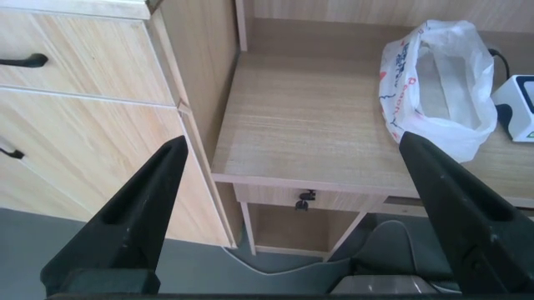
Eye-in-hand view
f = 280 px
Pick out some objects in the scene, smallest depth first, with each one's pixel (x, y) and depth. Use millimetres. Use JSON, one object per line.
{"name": "wooden drawer cabinet", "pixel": [105, 57], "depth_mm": 343}
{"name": "white electronic device", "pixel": [513, 102], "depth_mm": 506}
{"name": "white plastic bag", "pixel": [435, 85], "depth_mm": 584}

